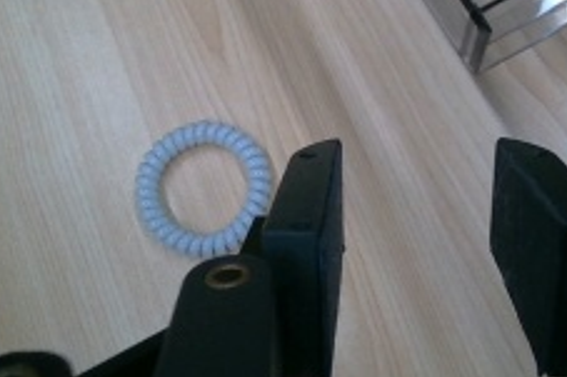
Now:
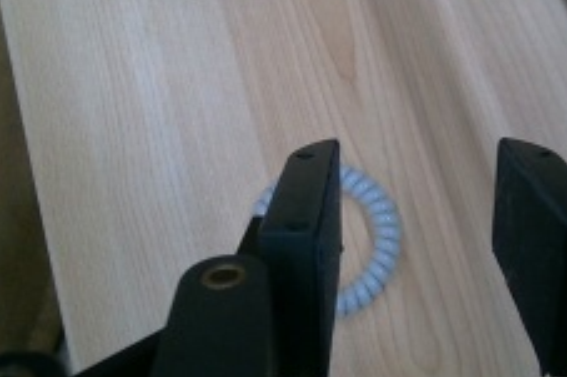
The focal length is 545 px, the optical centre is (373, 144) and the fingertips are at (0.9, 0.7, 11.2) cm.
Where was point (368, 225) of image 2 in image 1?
[243, 174]
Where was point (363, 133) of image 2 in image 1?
[233, 94]
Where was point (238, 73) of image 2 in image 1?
[119, 57]
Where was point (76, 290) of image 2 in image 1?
out of view
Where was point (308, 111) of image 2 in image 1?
[183, 81]
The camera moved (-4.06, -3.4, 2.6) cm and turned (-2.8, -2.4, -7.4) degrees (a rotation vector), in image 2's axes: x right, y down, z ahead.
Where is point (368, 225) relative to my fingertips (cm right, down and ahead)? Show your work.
In image 1: (243, 174)
Lens distortion: small
Corrected for the turn = (243, 174) rotated by (2.8, 2.4, 7.4) degrees = (266, 132)
Shift in x = 266 - 368 = -102 px
Pixels from centre = 266 - 373 = -107 px
Depth = (focal length * move right - pixels from centre * move ahead) / shift = (545 * (-4.06) - (-107) * 2.6) / (-102) = (-2212.7 - (-278.2)) / (-102) = -1934.5 / (-102) = 19.0 cm
Right of the camera = (x - centre x) * depth / focal length = (368 - 373) * 19.0 / 545 = -0.2 cm
Down from the camera = (y - centre y) * depth / focal length = (225 - 144) * 19.0 / 545 = 2.8 cm
From the fingertips = (right, down, depth) - fingertips = (-0.2, 2.8, 19.0) - (0.9, 0.7, 11.2) = (-1.1, 2.1, 7.8) cm
If I closed now, would that point be between the fingertips? no
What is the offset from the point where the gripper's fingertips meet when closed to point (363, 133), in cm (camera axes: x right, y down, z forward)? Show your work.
In image 1: (233, 94)
Lens distortion: small
Corrected for the turn = (233, 94) rotated by (2.8, 2.4, 7.4) degrees = (265, 52)
Shift in x = 265 - 363 = -98 px
Pixels from centre = 265 - 373 = -108 px
Depth = (focal length * move right - pixels from centre * move ahead) / shift = (545 * (-4.06) - (-108) * 2.6) / (-98) = (-2212.7 - (-280.8)) / (-98) = -1931.9 / (-98) = 19.7 cm
Right of the camera = (x - centre x) * depth / focal length = (363 - 373) * 19.7 / 545 = -0.4 cm
Down from the camera = (y - centre y) * depth / focal length = (133 - 144) * 19.7 / 545 = -0.4 cm
From the fingertips = (right, down, depth) - fingertips = (-0.4, -0.4, 19.7) - (0.9, 0.7, 11.2) = (-1.3, -1.1, 8.5) cm
If I closed now, would that point be between the fingertips? no
